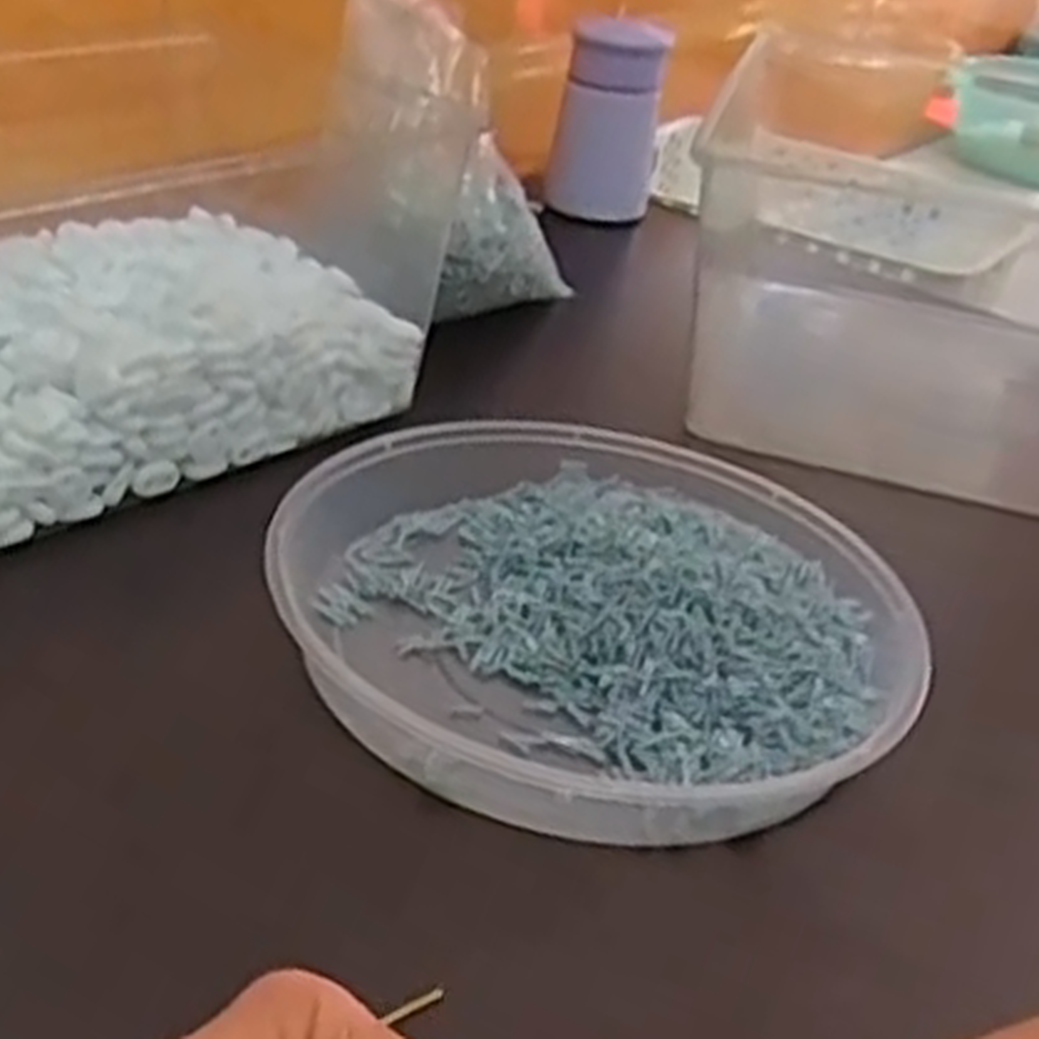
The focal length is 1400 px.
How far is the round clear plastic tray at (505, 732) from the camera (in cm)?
52.2
